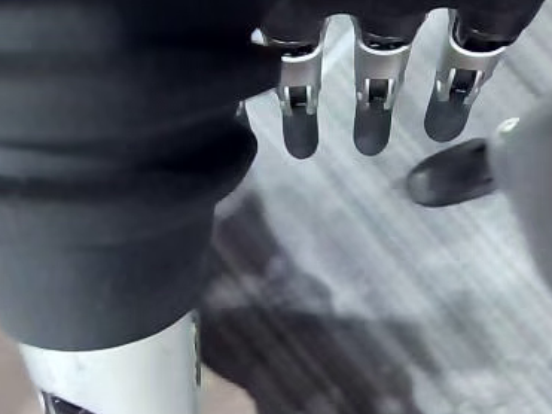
In camera coordinates, the spot at pixel x=438, y=387 has a depth of 56.4 cm.
Looking at the spot at pixel x=520, y=364 and the spot at pixel x=100, y=358, the camera sits closer to the spot at pixel x=100, y=358.
The estimated distance from the spot at pixel x=520, y=364 to the spot at pixel x=433, y=252 is 18.0 cm.
Between the spot at pixel x=433, y=252 and the spot at pixel x=97, y=374, the more distant from the lens is the spot at pixel x=433, y=252.
The z-distance from the camera to the spot at pixel x=125, y=355 is 6.8 cm.
The vector from the spot at pixel x=100, y=358 to the spot at pixel x=389, y=320 has a length of 55.9 cm.
Taking depth into account, the spot at pixel x=438, y=387 and the spot at pixel x=97, y=374 are 59.3 cm apart.
The distance from the camera to the spot at pixel x=389, y=320 is 58.0 cm.
